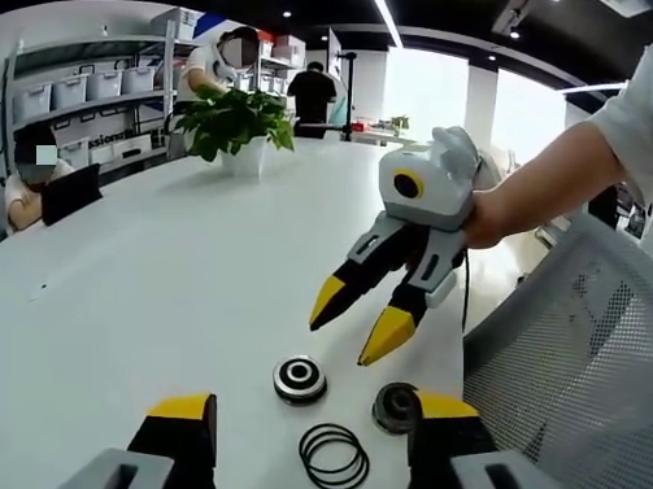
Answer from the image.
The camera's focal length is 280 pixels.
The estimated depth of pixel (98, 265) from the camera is 34.5 centimetres.
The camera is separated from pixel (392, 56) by 444.1 centimetres.
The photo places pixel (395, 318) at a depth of 18.7 centimetres.
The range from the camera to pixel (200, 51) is 115.1 centimetres.
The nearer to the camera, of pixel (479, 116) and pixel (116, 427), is pixel (116, 427).
